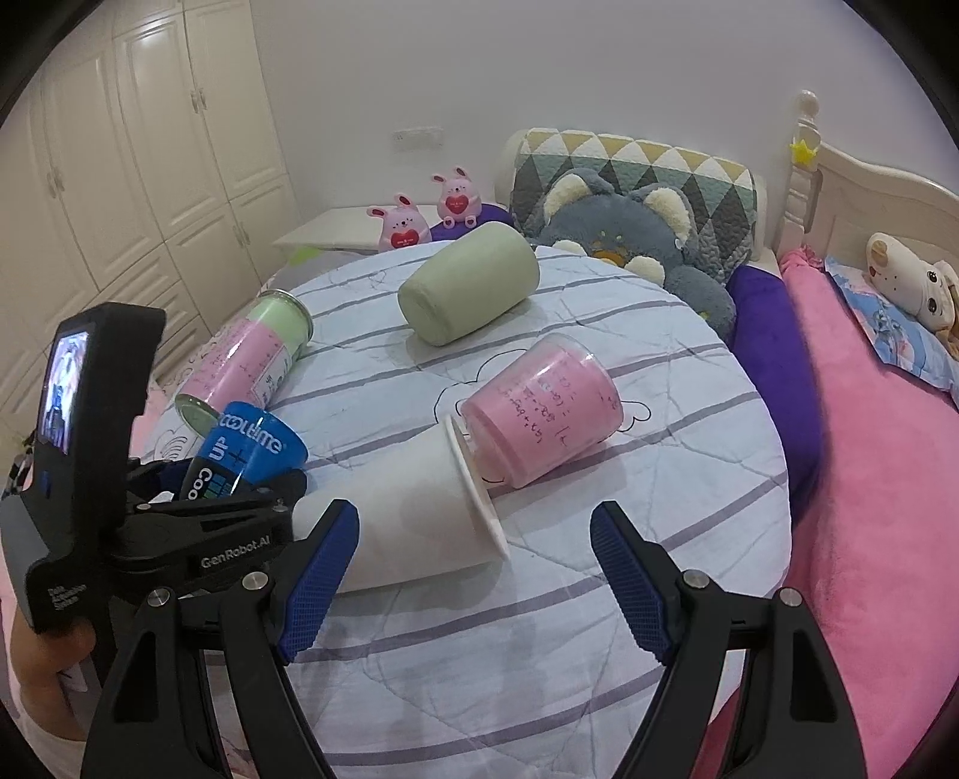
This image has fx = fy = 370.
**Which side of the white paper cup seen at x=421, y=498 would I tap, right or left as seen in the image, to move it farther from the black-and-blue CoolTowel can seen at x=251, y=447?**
left

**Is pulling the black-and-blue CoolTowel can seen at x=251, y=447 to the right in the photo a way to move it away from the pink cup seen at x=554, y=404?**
no

